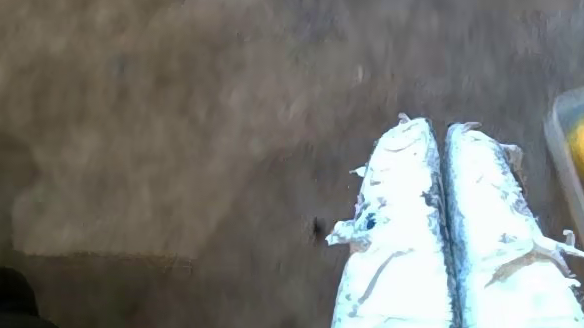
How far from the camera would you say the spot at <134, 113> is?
60.5 cm
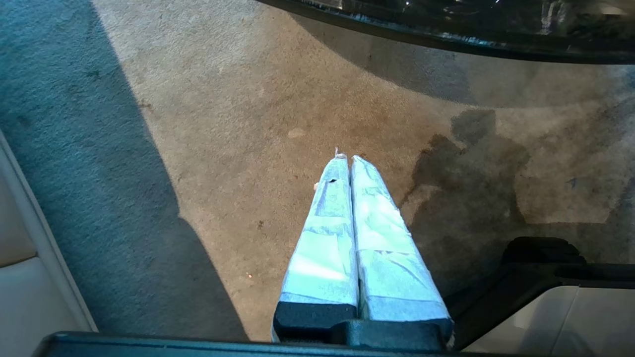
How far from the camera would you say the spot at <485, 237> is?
57.4 cm
